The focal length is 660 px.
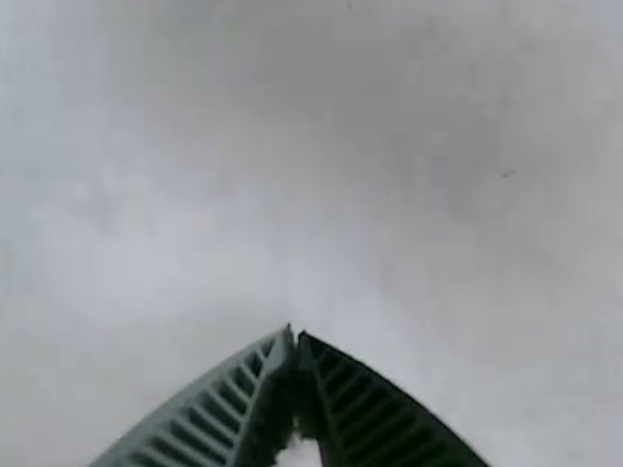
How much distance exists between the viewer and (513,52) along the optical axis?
0.143 m

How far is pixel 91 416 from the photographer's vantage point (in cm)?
14.2

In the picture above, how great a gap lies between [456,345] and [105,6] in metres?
0.113

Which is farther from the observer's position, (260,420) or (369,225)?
(369,225)

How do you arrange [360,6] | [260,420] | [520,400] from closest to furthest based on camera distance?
[260,420] → [520,400] → [360,6]

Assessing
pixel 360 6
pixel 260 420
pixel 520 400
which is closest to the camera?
pixel 260 420

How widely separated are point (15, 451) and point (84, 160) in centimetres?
6.4

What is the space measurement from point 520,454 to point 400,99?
0.077m

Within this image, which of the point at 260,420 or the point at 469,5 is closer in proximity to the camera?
the point at 260,420

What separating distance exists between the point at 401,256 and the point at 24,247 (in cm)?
8.4

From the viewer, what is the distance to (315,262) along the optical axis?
0.141 metres

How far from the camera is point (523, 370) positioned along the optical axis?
0.429 feet

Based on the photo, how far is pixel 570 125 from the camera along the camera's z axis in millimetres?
139

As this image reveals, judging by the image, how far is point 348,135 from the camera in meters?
0.145

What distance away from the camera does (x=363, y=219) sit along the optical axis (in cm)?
14.1

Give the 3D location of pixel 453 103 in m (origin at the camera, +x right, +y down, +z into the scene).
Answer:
(0.031, -0.028, 0.143)

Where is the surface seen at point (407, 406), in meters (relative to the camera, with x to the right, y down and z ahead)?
(0.015, 0.027, 0.104)

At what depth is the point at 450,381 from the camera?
132 mm

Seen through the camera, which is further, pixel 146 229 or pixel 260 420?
pixel 146 229

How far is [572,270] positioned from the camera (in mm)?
133

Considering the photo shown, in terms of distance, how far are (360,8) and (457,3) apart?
22 millimetres

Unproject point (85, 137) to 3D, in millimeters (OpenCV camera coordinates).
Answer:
(-52, -22, 154)

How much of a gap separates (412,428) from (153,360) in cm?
6.5
